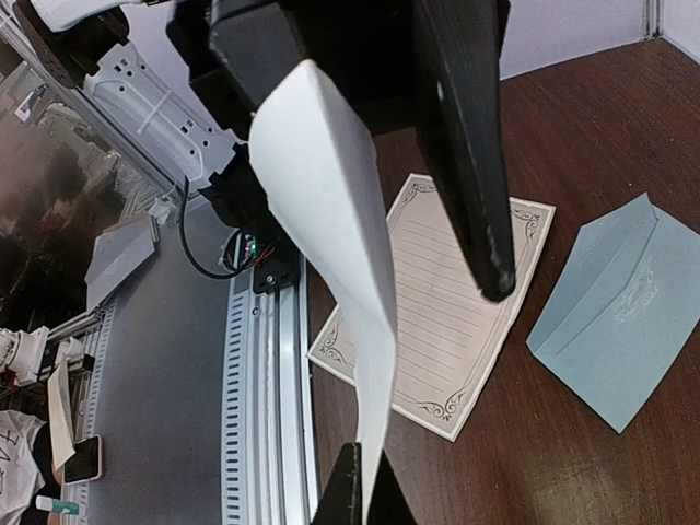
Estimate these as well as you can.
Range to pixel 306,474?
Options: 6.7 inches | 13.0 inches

13.0 inches

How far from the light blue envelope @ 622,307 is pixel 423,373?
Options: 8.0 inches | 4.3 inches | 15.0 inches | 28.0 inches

8.0 inches

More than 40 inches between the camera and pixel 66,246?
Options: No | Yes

Yes

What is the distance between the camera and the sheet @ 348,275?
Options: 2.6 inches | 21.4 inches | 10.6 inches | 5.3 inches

2.6 inches

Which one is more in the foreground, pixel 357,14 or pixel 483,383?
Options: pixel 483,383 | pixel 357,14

pixel 357,14

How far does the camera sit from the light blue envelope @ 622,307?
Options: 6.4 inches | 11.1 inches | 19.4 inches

11.1 inches

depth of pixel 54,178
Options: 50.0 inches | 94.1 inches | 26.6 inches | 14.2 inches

94.1 inches

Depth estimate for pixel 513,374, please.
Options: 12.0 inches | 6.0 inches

12.0 inches

